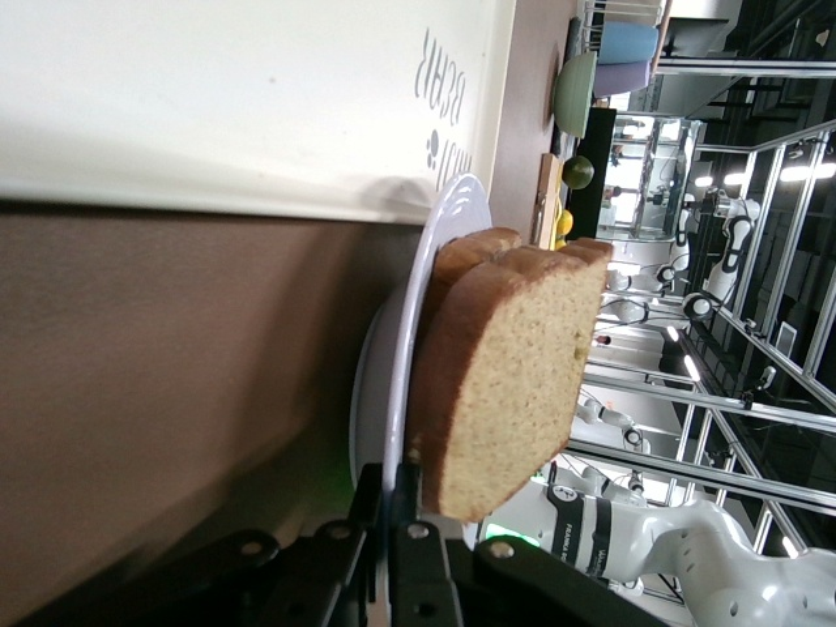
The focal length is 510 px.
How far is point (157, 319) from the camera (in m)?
0.102
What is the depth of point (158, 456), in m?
0.108
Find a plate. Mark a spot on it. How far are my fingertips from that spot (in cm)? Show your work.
Where the fingertips would meet: pixel (390, 510), depth ≈ 16.4 cm
Plate: pixel (460, 212), depth ≈ 23.0 cm
Ahead = object depth - fingertip depth = 23.0 - 16.4 = 6.6 cm
Right of the fingertips ≈ 2.8 cm
Down from the fingertips ≈ -11.1 cm
Distance = √(ahead² + right² + down²) = √(6.6² + 2.8² + (-11.1)²) = 13.2 cm
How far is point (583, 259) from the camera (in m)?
0.214
